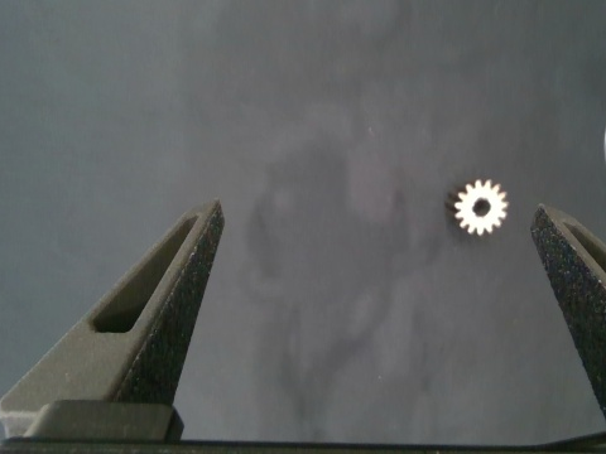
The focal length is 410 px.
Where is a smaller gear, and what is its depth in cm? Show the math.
Location: (479, 203)
Edges: (455, 217), (504, 198)
Apparent size = sqrt((504 - 455)^2 + (217 - 198)^2) = 53 px
Actual size ≈ 4.1 cm
Depth = focal length * actual size / apparent size = 410 * 4.1 / 53 = 31.7 cm
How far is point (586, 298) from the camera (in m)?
0.10
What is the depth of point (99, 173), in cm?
31.3
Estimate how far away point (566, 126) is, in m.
0.33
